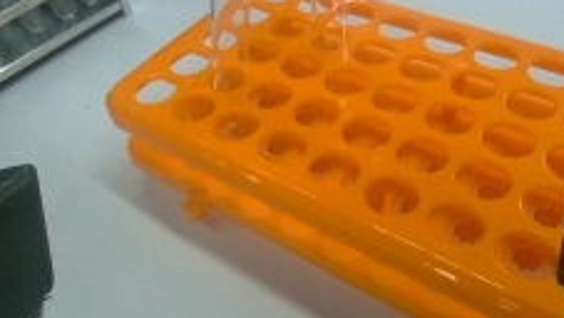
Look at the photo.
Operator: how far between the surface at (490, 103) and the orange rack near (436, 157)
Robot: 35 millimeters
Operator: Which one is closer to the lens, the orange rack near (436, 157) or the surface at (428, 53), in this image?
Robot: the orange rack near (436, 157)
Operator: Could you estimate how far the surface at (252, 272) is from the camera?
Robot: 220 millimeters
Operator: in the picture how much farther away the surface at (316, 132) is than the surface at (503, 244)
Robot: 38 millimeters
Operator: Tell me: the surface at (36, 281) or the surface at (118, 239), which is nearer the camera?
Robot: the surface at (36, 281)
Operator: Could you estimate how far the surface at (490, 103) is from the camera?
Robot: 208 millimeters
